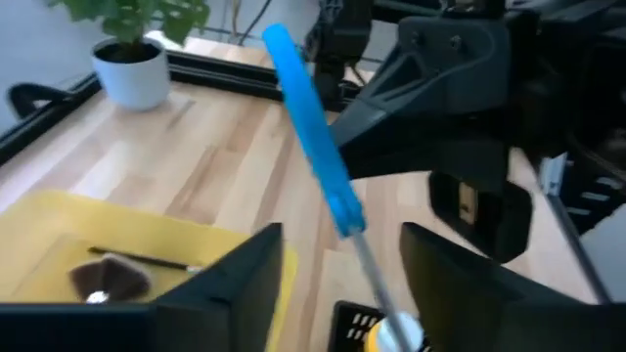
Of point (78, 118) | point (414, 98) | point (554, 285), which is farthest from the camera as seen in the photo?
point (78, 118)

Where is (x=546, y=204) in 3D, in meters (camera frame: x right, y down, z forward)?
(0.340, 0.038, 0.463)

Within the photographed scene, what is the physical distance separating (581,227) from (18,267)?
888 millimetres

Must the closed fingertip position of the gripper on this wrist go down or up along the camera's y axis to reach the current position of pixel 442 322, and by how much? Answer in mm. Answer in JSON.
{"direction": "down", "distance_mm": 17}

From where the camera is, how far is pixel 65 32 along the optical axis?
7.862 ft

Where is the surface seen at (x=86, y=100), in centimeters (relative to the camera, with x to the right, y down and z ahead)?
(-35.9, -12.4, 49.1)

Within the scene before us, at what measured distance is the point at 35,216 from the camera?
28.9 cm

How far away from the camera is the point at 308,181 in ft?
1.417

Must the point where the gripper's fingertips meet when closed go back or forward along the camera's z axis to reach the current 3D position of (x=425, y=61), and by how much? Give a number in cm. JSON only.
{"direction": "forward", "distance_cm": 2.7}

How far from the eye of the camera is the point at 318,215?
394 mm

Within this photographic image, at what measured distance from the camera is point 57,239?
0.320 m

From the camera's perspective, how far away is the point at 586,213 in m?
0.614

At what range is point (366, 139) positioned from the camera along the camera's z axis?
0.125 m

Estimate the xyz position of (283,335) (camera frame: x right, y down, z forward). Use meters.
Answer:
(-0.030, 0.145, 0.291)

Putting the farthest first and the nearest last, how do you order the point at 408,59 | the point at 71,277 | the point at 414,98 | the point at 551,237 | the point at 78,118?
the point at 78,118, the point at 551,237, the point at 71,277, the point at 408,59, the point at 414,98

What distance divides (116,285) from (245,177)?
190 millimetres

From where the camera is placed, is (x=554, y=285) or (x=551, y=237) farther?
(x=551, y=237)

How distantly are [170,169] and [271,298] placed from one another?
377 millimetres

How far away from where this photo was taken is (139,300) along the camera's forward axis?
11.60 inches

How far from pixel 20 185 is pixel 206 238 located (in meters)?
0.261

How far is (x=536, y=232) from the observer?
421 millimetres

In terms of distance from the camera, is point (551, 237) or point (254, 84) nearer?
point (551, 237)

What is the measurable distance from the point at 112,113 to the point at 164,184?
17.8 cm

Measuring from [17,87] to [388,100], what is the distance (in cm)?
54.4

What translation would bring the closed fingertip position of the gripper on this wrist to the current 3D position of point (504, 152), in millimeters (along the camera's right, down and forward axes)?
(68, -30, 21)

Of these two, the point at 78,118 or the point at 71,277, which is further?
the point at 78,118

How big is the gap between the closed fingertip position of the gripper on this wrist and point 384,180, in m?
0.355
